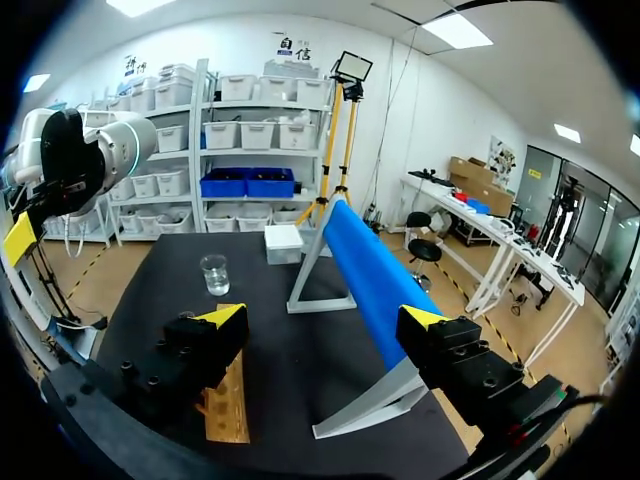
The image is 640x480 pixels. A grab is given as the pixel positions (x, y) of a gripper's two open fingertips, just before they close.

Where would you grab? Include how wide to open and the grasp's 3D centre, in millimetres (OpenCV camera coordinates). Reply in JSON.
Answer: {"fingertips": [[199, 274], [231, 268]], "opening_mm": 85, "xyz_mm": [-261, 91, 453]}

